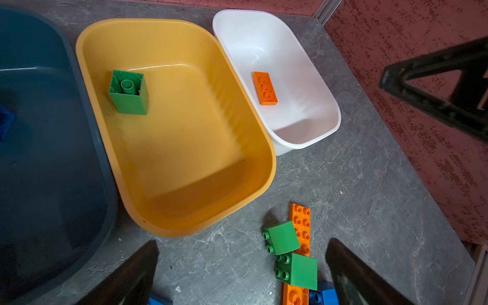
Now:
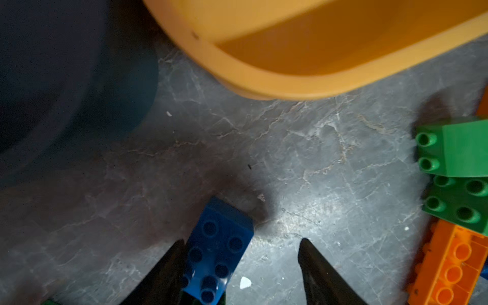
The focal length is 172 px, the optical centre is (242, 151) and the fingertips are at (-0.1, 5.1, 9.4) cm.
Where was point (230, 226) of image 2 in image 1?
out of view
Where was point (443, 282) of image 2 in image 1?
out of view
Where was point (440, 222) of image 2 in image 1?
[284, 284]
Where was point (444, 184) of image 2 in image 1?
[279, 260]
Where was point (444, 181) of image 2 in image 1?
[279, 257]
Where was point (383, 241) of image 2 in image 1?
out of view
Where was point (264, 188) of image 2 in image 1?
[180, 281]
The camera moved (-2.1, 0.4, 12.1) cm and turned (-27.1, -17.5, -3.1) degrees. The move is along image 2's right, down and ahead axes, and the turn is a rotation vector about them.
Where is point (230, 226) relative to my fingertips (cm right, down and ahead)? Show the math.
In image 1: out of view, so can't triangulate
Depth ≈ 9.6 cm
Right of the camera ≈ -0.7 cm
Down from the camera ≈ 3.9 cm
From the fingertips = (right, down, depth) - fingertips = (-0.7, 3.9, 9.6) - (-0.1, 5.1, 9.4) = (-0.6, -1.2, 0.2) cm
If I closed now, would that point be between the fingertips? maybe
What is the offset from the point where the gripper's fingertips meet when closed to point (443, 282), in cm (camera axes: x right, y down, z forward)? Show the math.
In image 1: out of view, so can't triangulate
Depth ≈ 12.1 cm
Right of the camera ≈ 14.2 cm
Down from the camera ≈ 8.7 cm
From the fingertips = (right, down, depth) - fingertips = (14.2, 8.7, 12.1) - (-0.1, 5.1, 9.4) = (14.3, 3.6, 2.7) cm
If I closed now, would that point be between the fingertips? no
